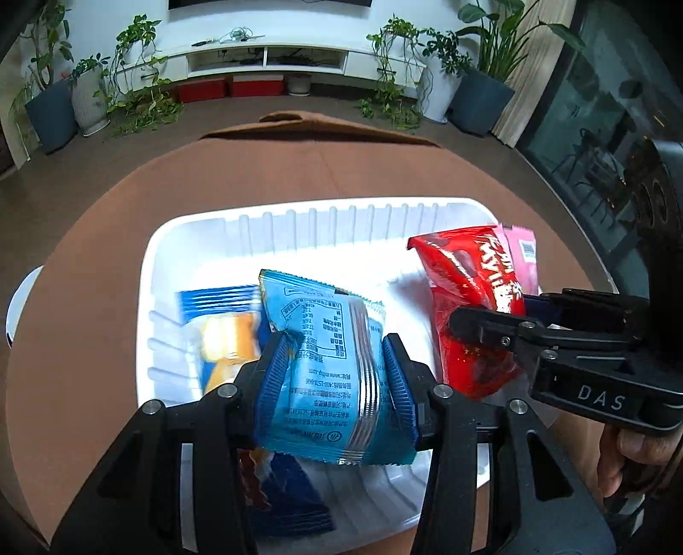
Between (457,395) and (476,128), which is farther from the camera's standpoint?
(476,128)

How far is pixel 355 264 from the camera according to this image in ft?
0.73

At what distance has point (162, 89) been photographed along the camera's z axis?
3.971 feet

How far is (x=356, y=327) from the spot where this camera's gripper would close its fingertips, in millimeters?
21

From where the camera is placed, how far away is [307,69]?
4.695 feet

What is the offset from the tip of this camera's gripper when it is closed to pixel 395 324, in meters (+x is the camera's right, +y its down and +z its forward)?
(0.047, 0.003, 0.068)

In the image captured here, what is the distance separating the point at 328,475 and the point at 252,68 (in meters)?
2.06

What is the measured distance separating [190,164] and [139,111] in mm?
1904

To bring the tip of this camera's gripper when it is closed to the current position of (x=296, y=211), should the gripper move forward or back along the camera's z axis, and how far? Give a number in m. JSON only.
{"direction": "forward", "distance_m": 0.067}

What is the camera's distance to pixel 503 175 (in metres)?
1.68

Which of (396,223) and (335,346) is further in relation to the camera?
(396,223)

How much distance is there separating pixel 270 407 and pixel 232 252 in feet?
0.50

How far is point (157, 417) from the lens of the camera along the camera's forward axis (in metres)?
0.06

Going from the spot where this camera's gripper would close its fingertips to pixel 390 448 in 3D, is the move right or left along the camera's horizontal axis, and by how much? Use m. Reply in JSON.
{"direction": "right", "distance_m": 0.023}

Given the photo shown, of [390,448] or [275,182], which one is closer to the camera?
[390,448]

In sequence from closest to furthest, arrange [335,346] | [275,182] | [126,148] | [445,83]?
[335,346], [275,182], [126,148], [445,83]

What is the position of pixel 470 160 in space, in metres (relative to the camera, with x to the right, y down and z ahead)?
(0.997, -0.853, 1.637)

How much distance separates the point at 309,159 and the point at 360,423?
30.3cm

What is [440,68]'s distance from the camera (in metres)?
1.47

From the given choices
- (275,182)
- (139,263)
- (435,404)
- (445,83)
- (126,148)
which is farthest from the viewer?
(445,83)

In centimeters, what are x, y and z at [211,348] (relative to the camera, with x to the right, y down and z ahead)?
(-8.0, 4.6, 15.1)

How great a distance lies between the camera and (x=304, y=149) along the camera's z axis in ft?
1.05

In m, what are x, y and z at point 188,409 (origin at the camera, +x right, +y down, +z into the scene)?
(-0.050, 0.045, 0.070)

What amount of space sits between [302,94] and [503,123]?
2057 mm

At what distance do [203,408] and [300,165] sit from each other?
29.1 centimetres

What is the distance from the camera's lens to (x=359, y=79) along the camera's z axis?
5.340 feet

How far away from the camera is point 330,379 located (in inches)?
3.81
